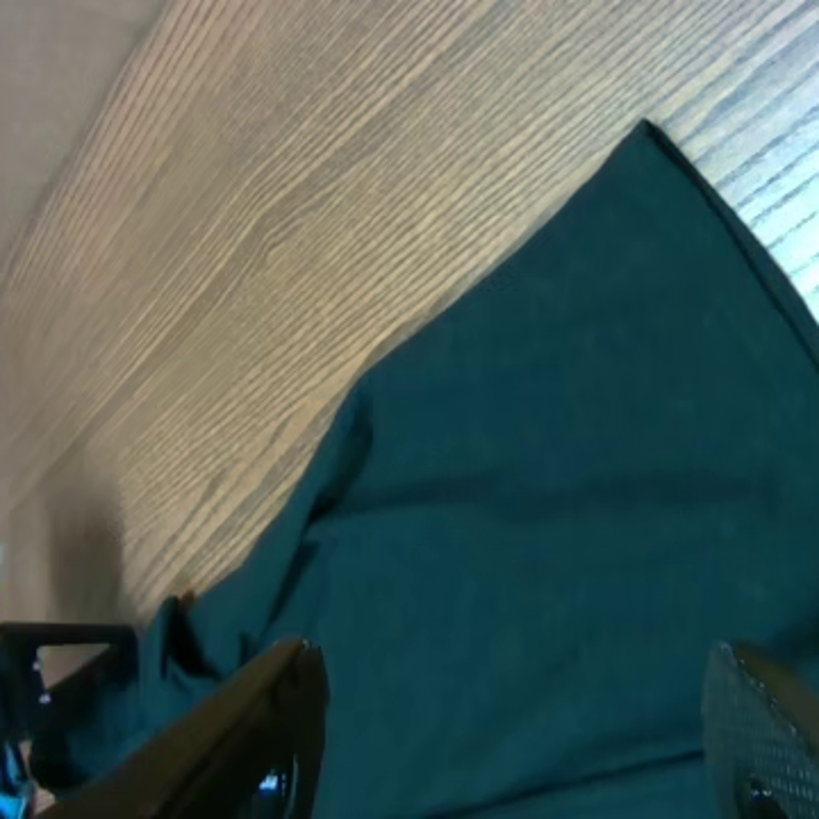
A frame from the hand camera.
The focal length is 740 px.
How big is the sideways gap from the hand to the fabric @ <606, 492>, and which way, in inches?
1.5 inches to the right.
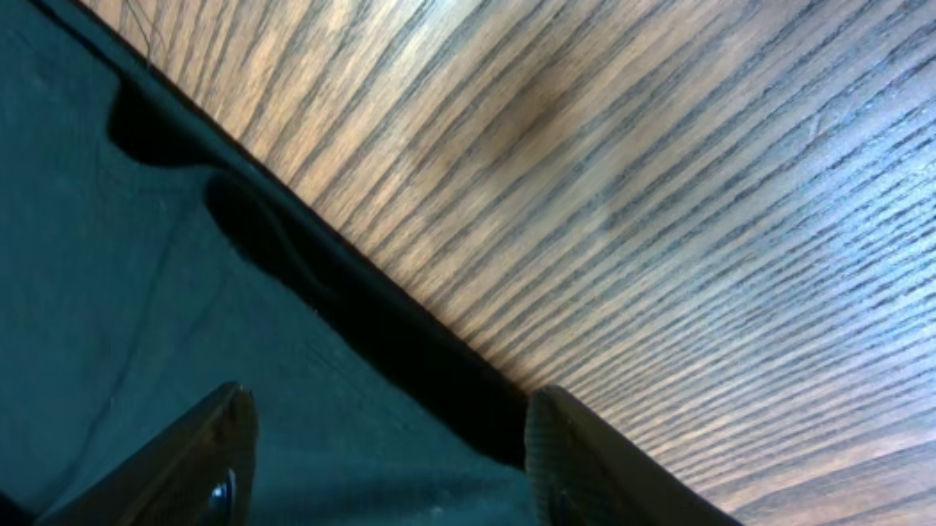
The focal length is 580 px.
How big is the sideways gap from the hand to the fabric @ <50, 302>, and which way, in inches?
5.4 inches to the left.
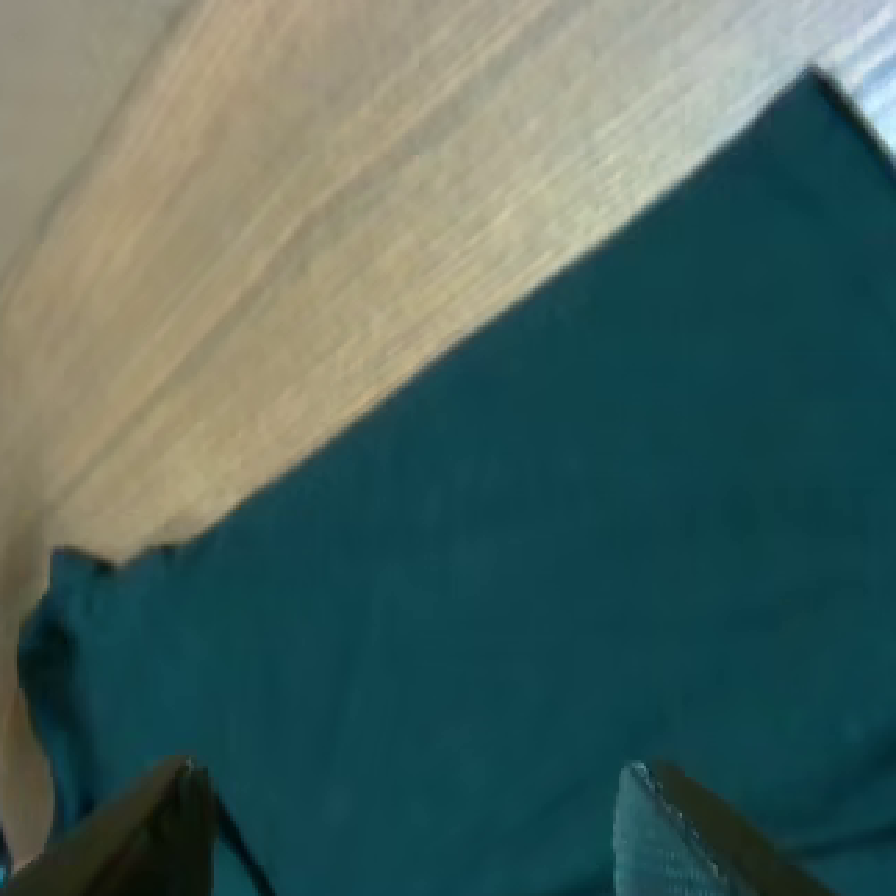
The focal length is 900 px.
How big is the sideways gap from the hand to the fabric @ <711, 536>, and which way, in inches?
4.0 inches to the right.
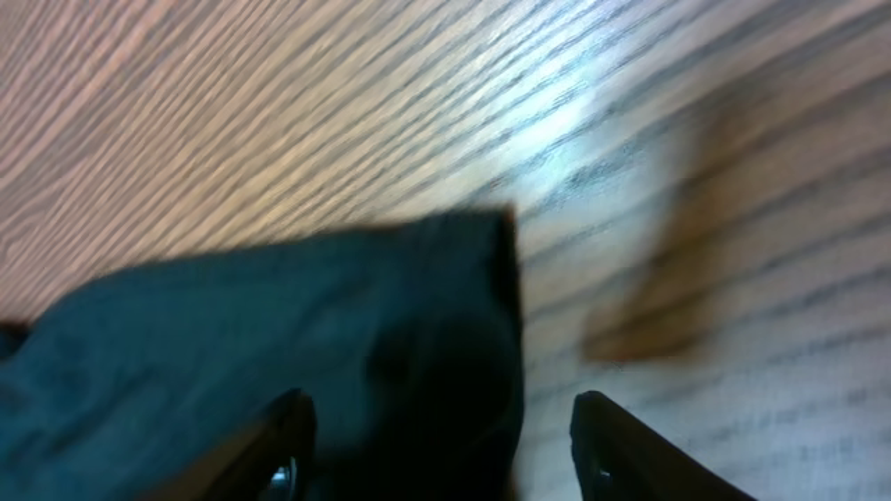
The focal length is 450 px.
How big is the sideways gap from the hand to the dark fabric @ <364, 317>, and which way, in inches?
0.9 inches to the left.
